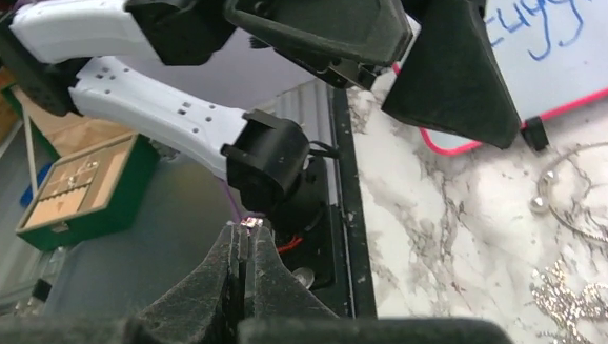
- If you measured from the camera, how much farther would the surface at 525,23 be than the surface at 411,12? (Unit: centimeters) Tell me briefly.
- Around 21.6 cm, I think.
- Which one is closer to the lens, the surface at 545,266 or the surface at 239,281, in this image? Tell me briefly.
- It's the surface at 239,281.
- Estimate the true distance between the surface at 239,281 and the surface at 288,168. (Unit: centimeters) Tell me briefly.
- They're about 36.5 cm apart.
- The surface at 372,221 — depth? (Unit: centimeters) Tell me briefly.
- I'd estimate 51.2 cm.
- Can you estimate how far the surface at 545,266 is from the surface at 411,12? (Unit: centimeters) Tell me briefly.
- They're about 26.5 cm apart.
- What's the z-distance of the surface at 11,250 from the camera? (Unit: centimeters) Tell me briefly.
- Its depth is about 230.5 cm.
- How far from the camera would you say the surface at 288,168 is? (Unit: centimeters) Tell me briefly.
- That's 45.9 cm.
